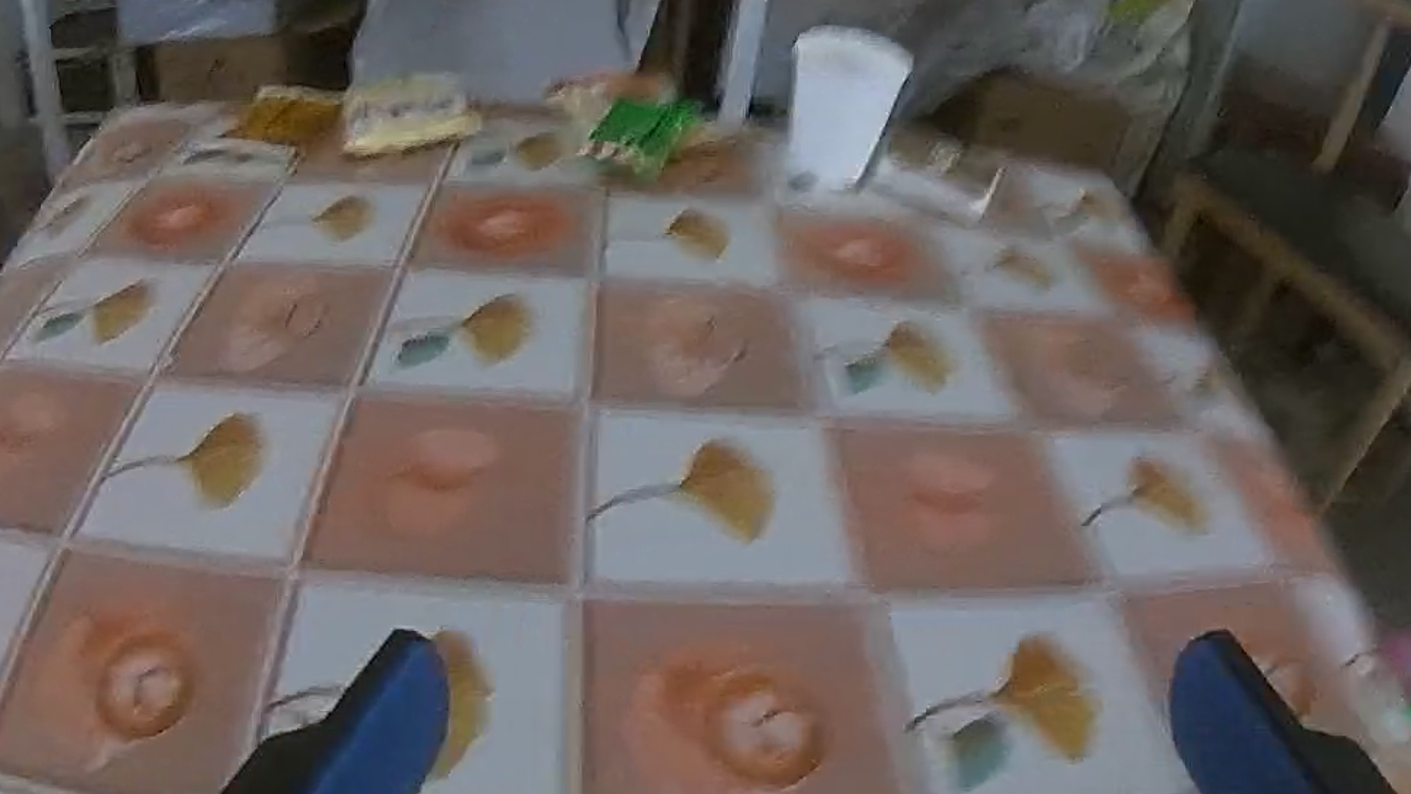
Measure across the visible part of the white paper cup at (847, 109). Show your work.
Real span ≈ 6.2 cm
Endpoints: (793, 103), (891, 114)
Span in the image = √((891 - 793)² + (114 - 103)²) = 99 px
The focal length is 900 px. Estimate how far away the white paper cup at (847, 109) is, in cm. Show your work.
Depth = focal length × real span / span in the image = 900 × 6.2 / 99 = 56.4 cm
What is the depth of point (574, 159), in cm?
53.9
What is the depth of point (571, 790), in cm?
23.5
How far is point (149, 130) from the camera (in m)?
0.498
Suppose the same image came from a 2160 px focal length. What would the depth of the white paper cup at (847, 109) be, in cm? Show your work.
Depth = focal length × real span / span in the image = 2160 × 6.2 / 99 = 135.3 cm
